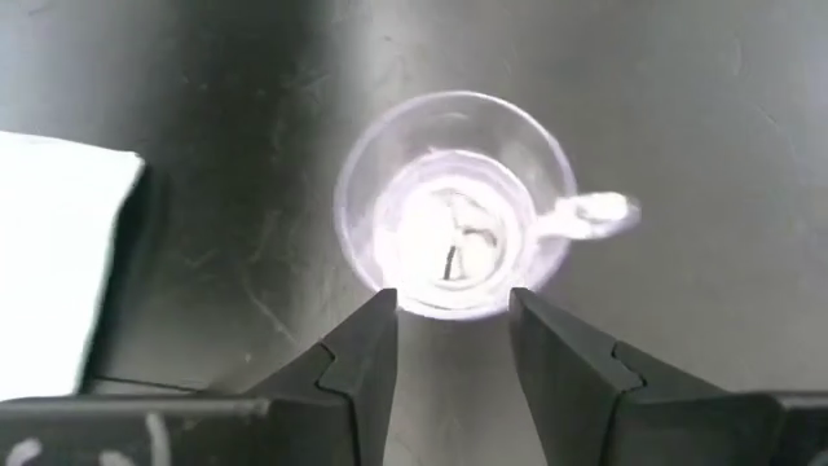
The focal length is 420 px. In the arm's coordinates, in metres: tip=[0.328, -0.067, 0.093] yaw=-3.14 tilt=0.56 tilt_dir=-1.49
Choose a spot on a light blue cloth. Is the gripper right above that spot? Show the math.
Light blue cloth: pixel (67, 180)
Spot straight below the gripper: (451, 317)
Error right in the picture ≈ -0.199 m
Error up in the picture ≈ 0.071 m
Picture right, in the arm's axes = (cos(yaw), sin(yaw)) = (cos(-3.14), sin(-3.14)) = (-1.000, -0.002)
Picture up, in the arm's axes = (-sin(yaw), cos(yaw)) = (0.002, -1.000)
Move = error right × picture right + error up × picture up = -0.199 × (-1.000, -0.002) + 0.071 × (0.002, -1.000) = (0.199, -0.071) m
Target = tip + move = (0.328, -0.067) + (0.199, -0.071) = (0.527, -0.138) m
Length of the move = √(0.199² + (-0.071)²) = 0.211 m
Lined up (within 0.02 m)? 0.211 ≥ 0.02, so no
